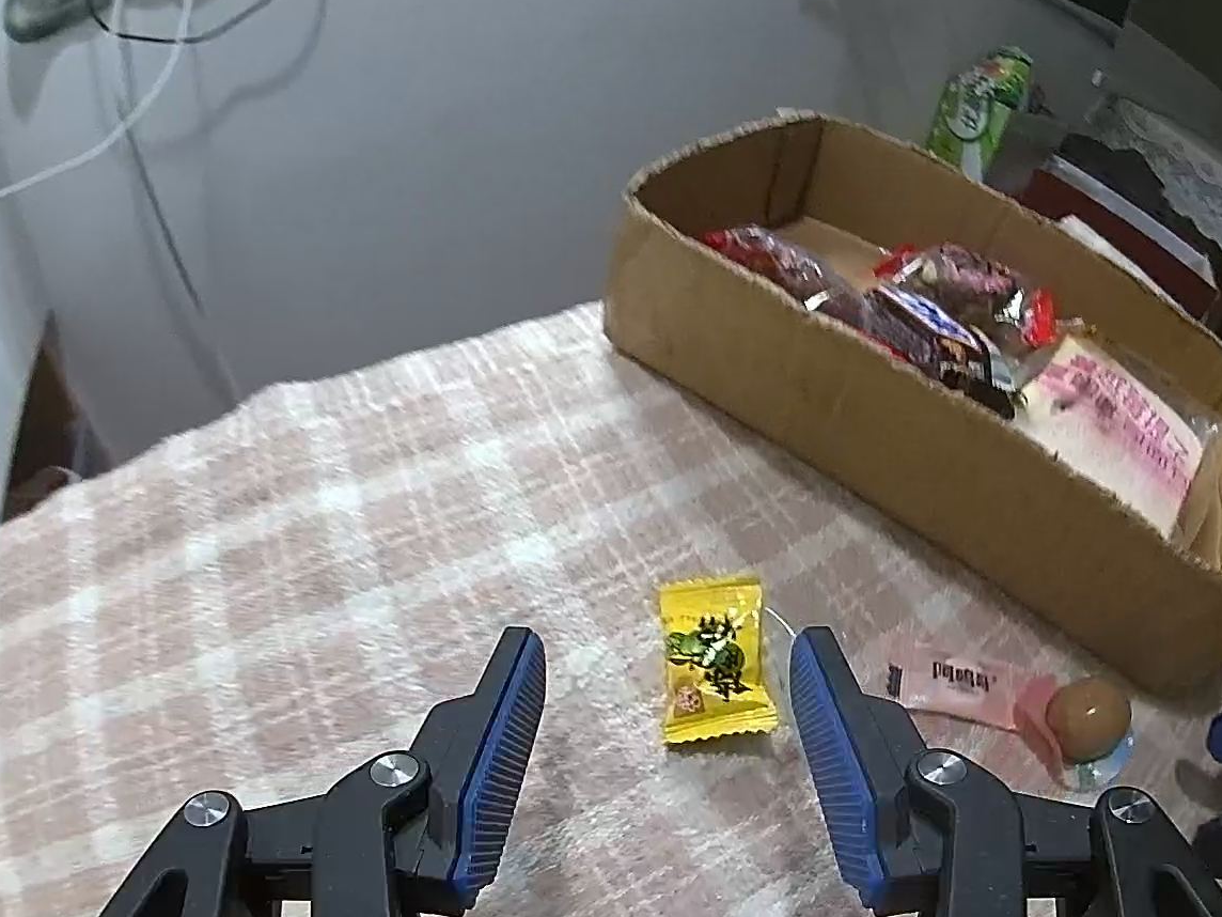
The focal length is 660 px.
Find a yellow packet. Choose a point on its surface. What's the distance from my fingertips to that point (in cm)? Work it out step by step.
Where the fingertips would meet: pixel (666, 646), depth ≈ 13.1 cm
Yellow packet: pixel (713, 620), depth ≈ 16.7 cm
Ahead = object depth − fingertip depth = 16.7 − 13.1 = 3.6 cm
Right of the fingertips ≈ 1.2 cm
Down from the fingertips ≈ 0.3 cm
Total distance = √(ahead² + right² + down²) = √(3.6² + 1.2² + 0.3²) = 3.8 cm
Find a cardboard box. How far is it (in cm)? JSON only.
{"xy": [926, 455], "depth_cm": 17.5}
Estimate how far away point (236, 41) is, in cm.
34.7
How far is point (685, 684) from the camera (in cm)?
15.4
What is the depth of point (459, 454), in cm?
19.8
